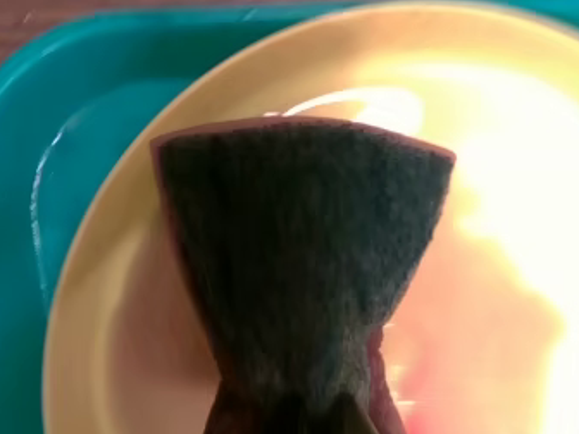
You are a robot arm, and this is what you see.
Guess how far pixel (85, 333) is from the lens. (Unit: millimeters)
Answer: Approximately 146 mm.
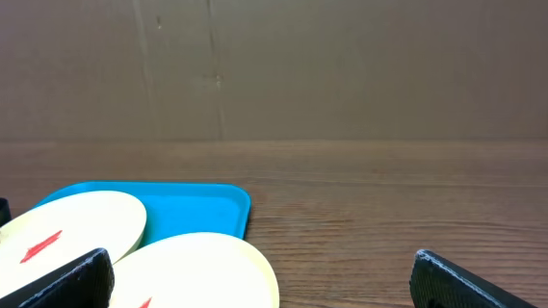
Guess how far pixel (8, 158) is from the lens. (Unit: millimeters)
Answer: Approximately 612 mm.
